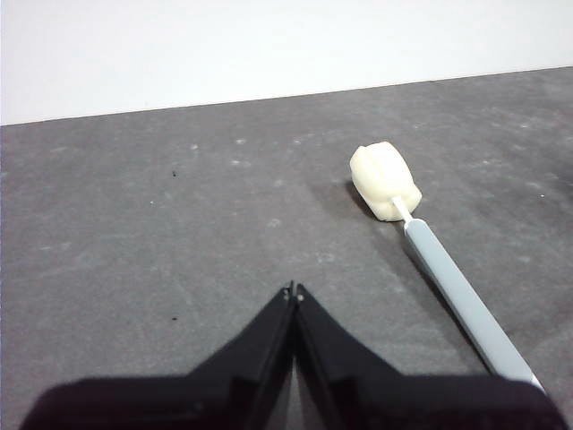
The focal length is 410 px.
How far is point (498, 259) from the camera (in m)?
0.34
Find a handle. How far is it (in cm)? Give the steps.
Position in the image: (490, 339)
Edge pixels: (457, 317), (481, 301)
Apparent size = √((481 − 457)² + (317 − 301)²) = 29 px
Real size ≈ 1.9 cm
Depth = focal length × real size / apparent size = 410 × 1.9 / 29 = 26.9 cm
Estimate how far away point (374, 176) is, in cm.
38.2
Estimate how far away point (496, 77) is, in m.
0.80
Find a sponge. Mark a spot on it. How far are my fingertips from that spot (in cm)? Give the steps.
Where the fingertips would meet: at (293, 297), depth ≈ 13.3 cm
Sponge: at (380, 172), depth ≈ 38.0 cm
Forward = object depth − fingertip depth = 38.0 − 13.3 = 24.7 cm
Right of the fingertips ≈ 8.2 cm
Down from the fingertips ≈ -6.7 cm
Straight-line distance = √(forward² + right² + down²) = √(24.7² + 8.2² + (-6.7)²) = 26.9 cm
